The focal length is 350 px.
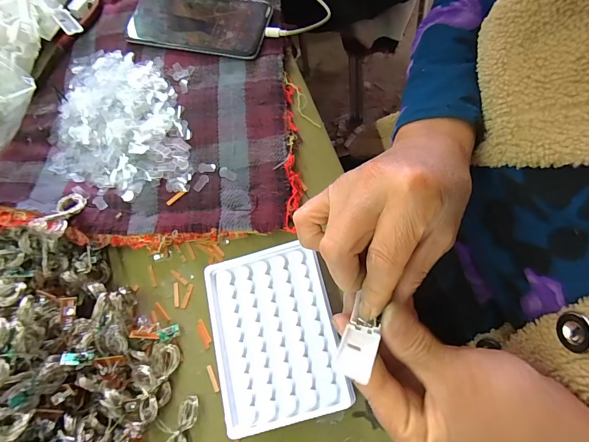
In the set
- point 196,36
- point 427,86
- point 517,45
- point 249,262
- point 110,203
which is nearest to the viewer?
point 517,45

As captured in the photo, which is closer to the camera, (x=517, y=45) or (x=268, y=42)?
(x=517, y=45)

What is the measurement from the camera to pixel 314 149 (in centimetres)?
34.9

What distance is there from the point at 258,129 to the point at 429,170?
0.687ft

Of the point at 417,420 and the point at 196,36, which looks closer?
the point at 417,420

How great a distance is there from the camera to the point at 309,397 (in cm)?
27.3

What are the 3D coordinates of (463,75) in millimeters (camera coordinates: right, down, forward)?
(127, -109, 250)

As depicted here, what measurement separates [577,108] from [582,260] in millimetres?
99

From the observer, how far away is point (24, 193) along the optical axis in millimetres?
344

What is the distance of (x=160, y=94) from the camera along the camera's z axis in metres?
0.373

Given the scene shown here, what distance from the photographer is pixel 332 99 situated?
47.29 inches

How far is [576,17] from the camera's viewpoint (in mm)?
182

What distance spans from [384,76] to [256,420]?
1210mm

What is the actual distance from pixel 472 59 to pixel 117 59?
1.199 ft

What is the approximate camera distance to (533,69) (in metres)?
0.205

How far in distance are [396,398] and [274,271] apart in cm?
14.1

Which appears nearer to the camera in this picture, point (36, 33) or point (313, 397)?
point (313, 397)

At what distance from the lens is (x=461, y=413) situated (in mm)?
184

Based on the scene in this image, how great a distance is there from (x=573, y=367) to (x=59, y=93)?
1.728 feet

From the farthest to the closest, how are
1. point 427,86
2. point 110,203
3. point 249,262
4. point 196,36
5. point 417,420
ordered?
1. point 196,36
2. point 110,203
3. point 249,262
4. point 427,86
5. point 417,420

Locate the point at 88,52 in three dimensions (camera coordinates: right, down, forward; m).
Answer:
(-0.239, -0.197, 0.410)

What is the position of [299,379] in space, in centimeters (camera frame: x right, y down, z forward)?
(0.5, 11.9, 27.8)

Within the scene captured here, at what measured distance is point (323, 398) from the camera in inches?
10.62
